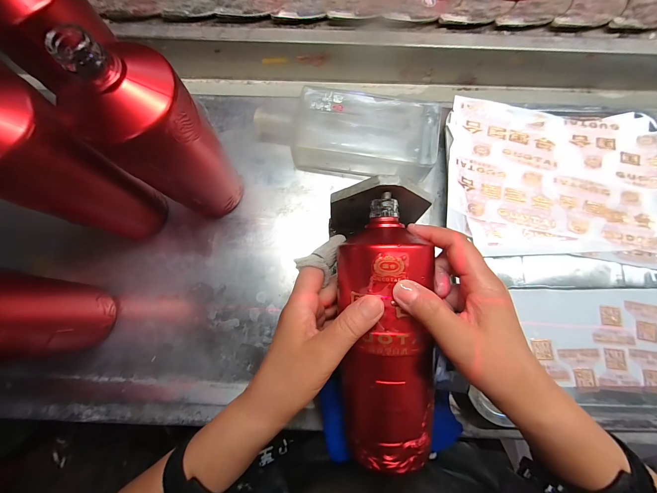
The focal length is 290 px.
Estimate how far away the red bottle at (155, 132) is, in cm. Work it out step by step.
Opposite edges: (63, 24), (223, 216)
Actual size ≈ 23.6 cm
Apparent size = √((223 - 63)² + (216 - 24)²) = 250 px
Distance = focal length × actual size / apparent size = 290 × 23.6 / 250 = 27.4 cm
